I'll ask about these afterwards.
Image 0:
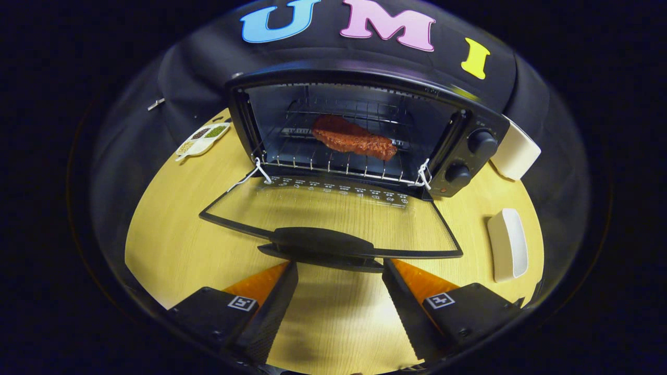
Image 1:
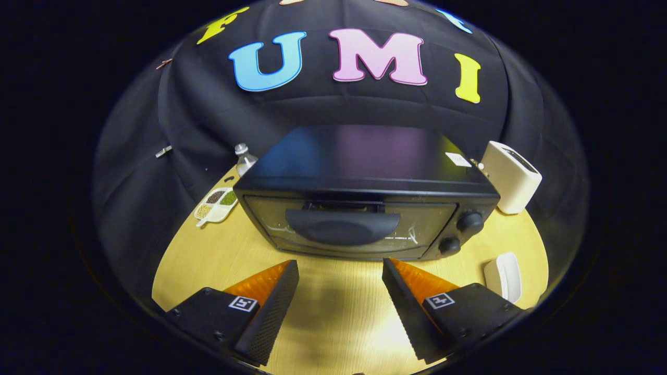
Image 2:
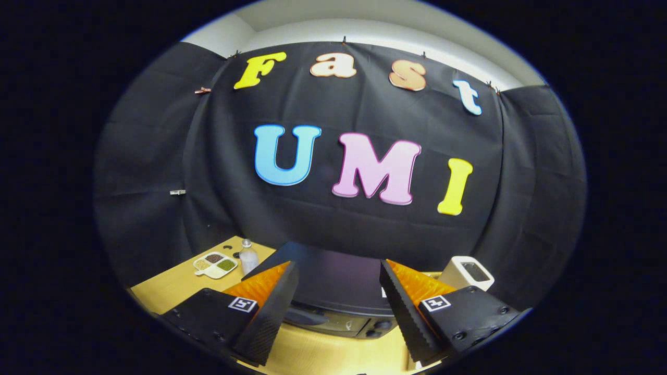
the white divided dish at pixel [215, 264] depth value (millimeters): 437
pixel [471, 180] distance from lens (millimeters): 717
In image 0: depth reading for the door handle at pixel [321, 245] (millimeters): 150
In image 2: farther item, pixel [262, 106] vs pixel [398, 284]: pixel [262, 106]
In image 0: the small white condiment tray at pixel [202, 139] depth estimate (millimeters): 321
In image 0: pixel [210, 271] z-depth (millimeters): 166
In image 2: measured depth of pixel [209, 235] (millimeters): 857
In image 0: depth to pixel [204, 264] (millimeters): 170
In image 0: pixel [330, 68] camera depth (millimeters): 115
